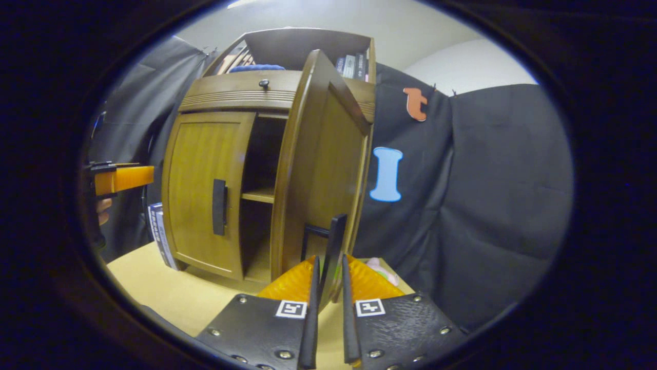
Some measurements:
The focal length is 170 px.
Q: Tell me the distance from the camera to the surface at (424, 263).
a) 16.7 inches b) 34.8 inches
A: b
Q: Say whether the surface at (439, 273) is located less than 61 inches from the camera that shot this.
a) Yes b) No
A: a
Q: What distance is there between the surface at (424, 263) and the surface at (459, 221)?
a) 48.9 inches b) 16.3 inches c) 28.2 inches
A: b
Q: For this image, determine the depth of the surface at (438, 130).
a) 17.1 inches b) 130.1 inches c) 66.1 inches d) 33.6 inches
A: d
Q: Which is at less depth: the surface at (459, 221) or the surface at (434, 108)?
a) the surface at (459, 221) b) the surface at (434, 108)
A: a
